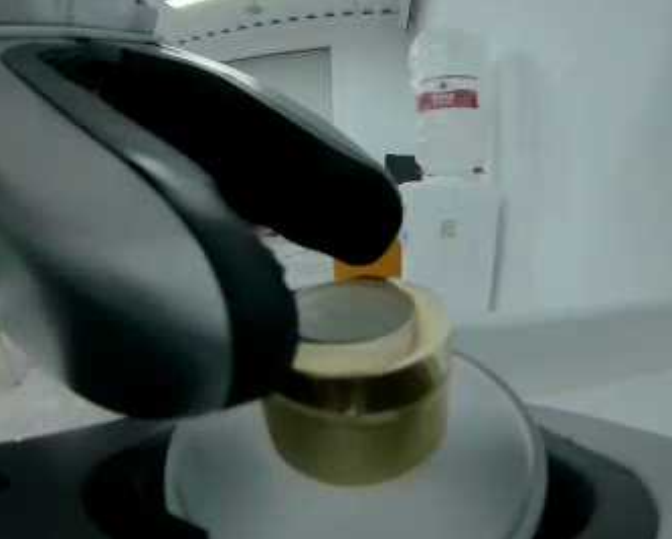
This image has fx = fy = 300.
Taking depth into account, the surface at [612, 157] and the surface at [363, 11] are 4.22 meters apart.
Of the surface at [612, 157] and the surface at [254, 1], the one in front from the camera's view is the surface at [612, 157].
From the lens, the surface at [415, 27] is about 3.02 meters away.
